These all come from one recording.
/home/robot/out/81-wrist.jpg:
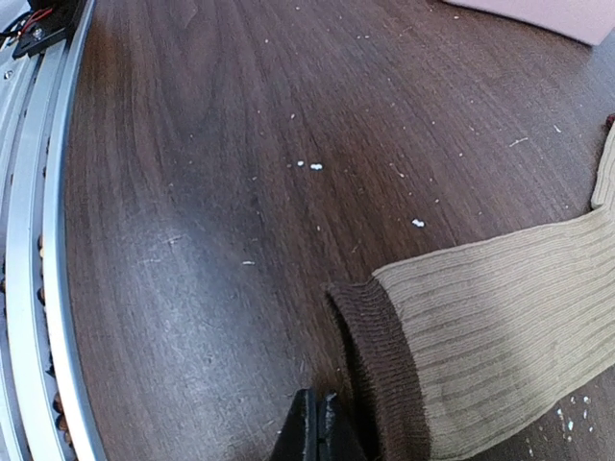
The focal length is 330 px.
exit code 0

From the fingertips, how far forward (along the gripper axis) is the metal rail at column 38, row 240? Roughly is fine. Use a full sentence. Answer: Projected onto the approach axis, the distance from the fingertips to the metal rail at column 38, row 240 comes to 48 mm.
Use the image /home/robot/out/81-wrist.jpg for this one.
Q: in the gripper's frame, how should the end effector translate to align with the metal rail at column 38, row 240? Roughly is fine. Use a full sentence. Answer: The horizontal and vertical correction to target the metal rail at column 38, row 240 is 140 mm to the left and 31 mm up.
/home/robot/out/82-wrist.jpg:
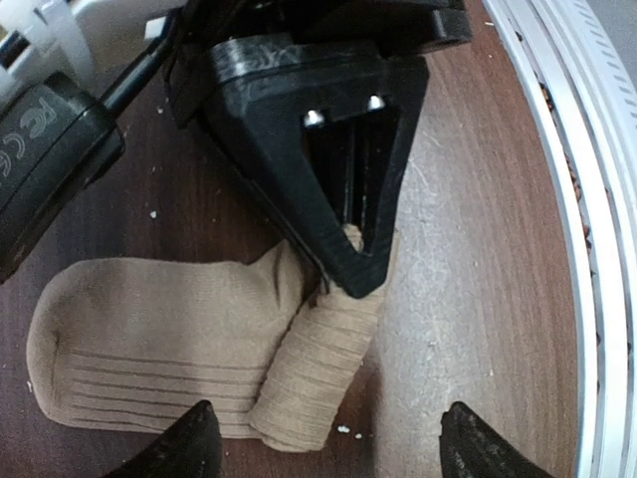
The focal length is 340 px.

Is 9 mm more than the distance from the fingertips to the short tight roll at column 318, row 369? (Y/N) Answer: N
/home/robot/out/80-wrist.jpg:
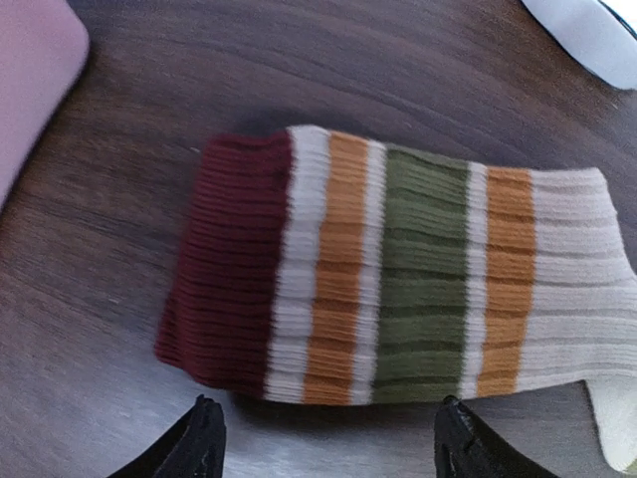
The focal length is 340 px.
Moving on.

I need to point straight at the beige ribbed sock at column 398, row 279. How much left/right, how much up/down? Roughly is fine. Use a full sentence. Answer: To center the beige ribbed sock at column 398, row 279 on the tool axis, the gripper moves 21 mm to the right and 35 mm up.
